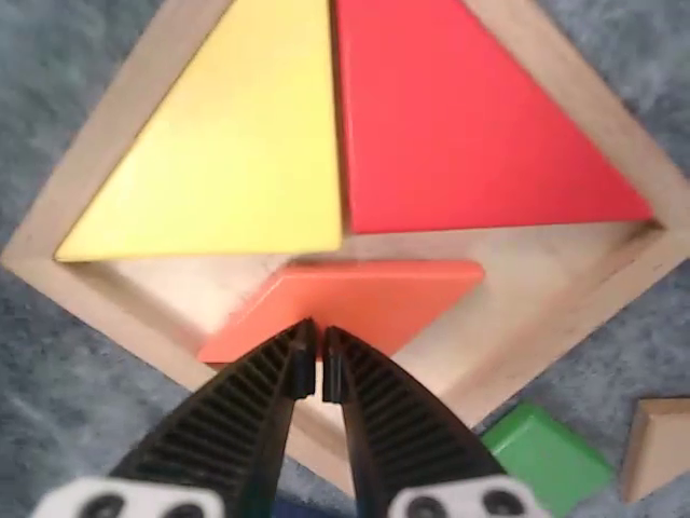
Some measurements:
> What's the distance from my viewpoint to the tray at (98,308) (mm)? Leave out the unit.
124
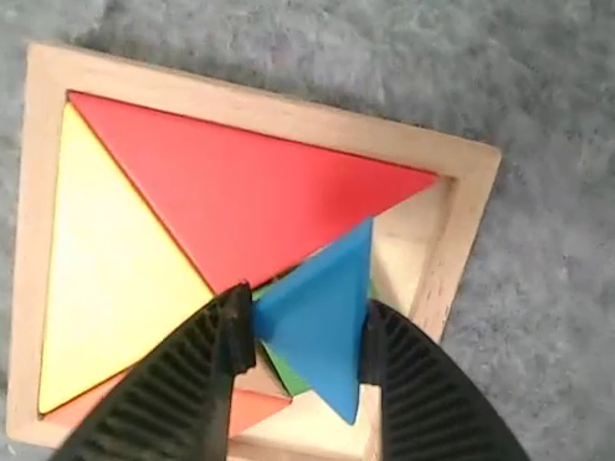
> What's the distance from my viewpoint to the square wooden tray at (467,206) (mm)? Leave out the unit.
156
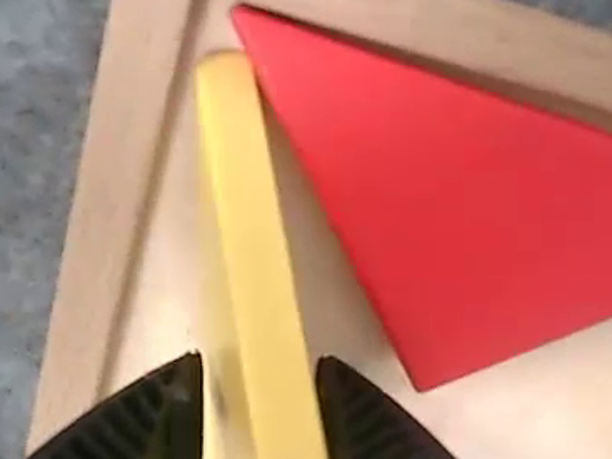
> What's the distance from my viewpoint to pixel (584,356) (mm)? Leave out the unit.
141
